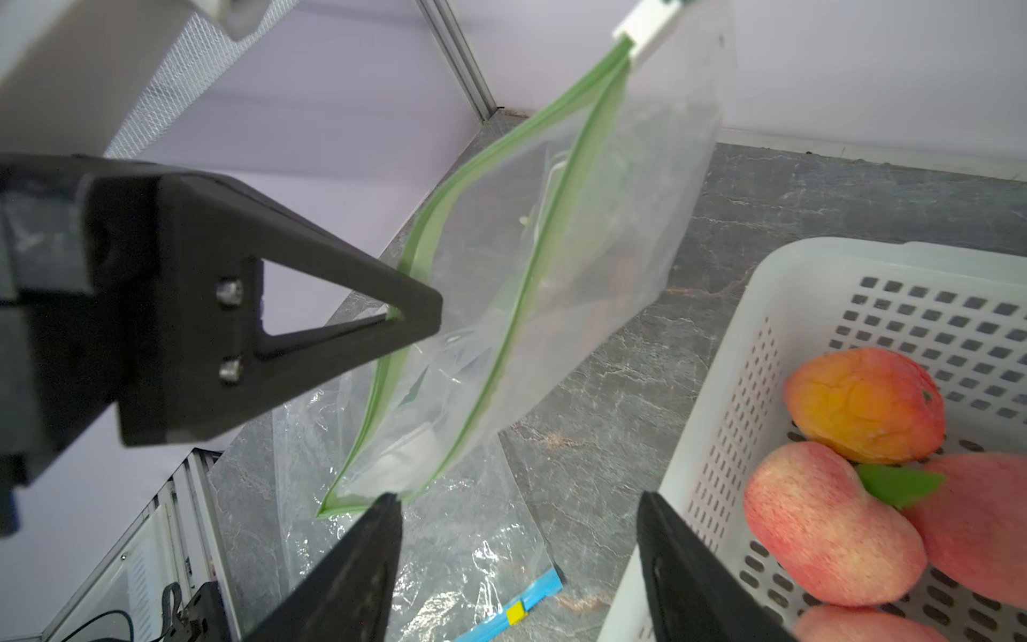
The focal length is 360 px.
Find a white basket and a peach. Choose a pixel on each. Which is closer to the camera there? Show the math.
White basket: pixel (921, 299), depth ≈ 20.3 cm
Peach: pixel (843, 542), depth ≈ 17.9 cm
Comparison: 17.9 < 20.3
Closer to the camera: peach
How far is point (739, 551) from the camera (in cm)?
24.7
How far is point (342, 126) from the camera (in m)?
0.543
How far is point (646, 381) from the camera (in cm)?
32.6
